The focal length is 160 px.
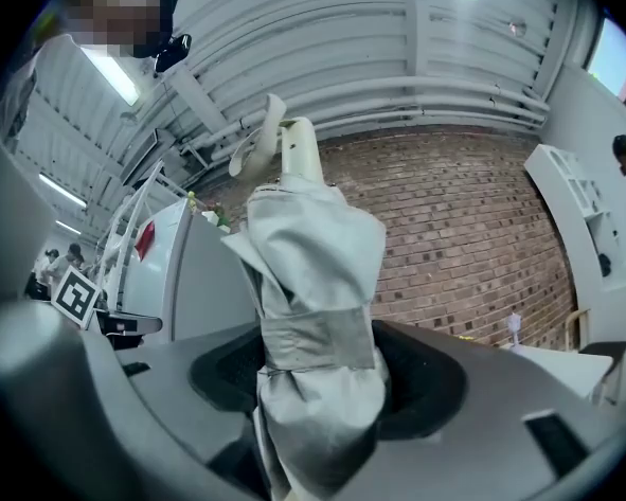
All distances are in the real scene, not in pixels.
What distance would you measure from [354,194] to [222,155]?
1464 millimetres

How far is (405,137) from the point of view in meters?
1.168

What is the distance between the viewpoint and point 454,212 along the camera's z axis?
0.831m

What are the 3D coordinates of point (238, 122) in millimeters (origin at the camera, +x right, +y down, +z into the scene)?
(-713, -1191, 1188)

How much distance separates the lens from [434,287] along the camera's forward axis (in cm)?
74.7

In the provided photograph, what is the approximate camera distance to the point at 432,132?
1.105m

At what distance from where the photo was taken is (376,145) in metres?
1.218

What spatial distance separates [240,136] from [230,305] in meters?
1.609

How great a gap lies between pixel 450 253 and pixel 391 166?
0.788 metres

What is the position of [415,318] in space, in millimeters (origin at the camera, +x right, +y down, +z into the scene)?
(547, 370, 731)

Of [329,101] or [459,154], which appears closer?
[459,154]

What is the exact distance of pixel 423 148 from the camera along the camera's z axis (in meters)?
1.068

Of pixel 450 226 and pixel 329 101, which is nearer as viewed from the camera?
pixel 450 226

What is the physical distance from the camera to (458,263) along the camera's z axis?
0.739m

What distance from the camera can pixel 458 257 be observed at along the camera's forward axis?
747 millimetres

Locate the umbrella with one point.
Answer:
(311, 276)

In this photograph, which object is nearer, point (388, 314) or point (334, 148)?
point (388, 314)

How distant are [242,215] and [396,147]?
1518mm
